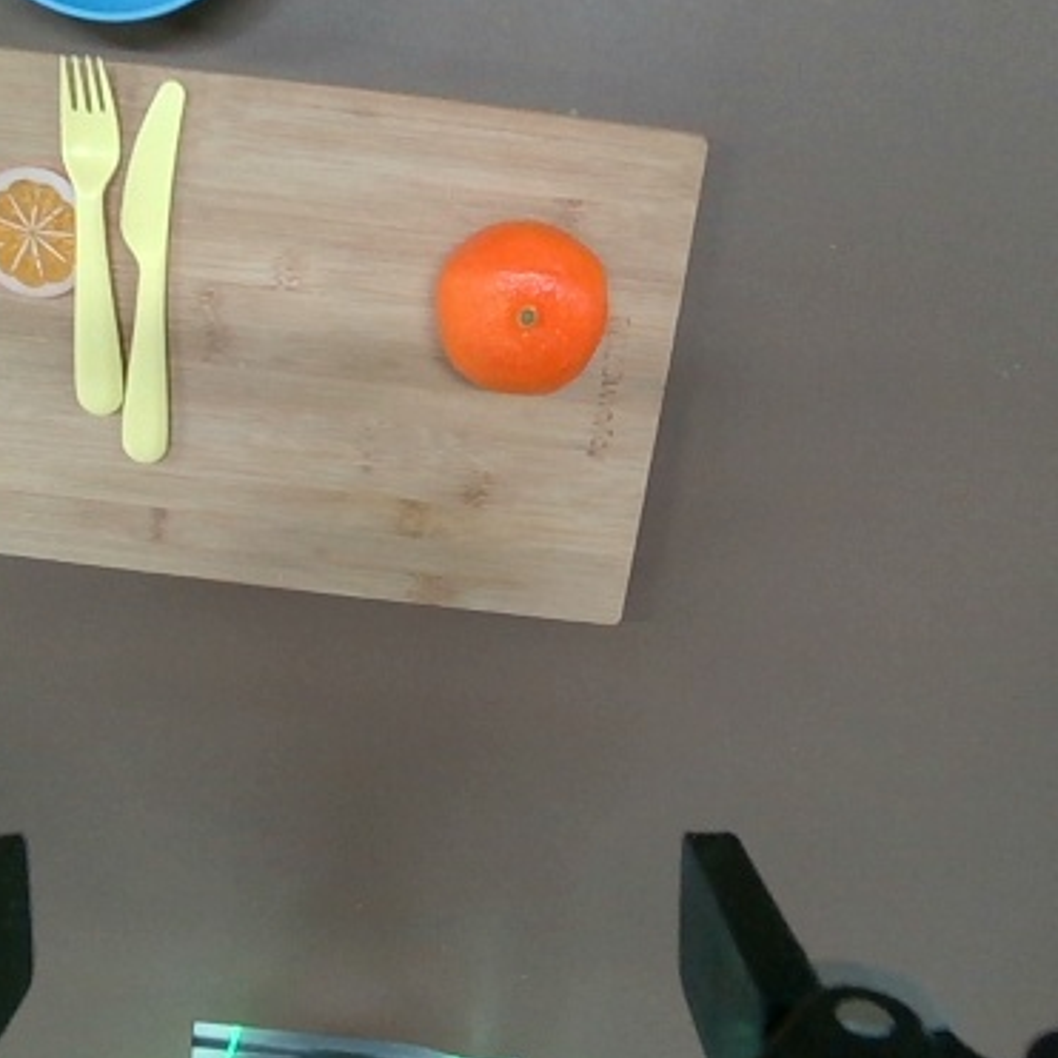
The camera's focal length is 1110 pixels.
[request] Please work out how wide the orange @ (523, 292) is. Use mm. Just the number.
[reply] 69
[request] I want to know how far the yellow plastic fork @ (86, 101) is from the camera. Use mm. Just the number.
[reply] 478
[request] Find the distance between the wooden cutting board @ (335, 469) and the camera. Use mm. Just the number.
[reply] 530
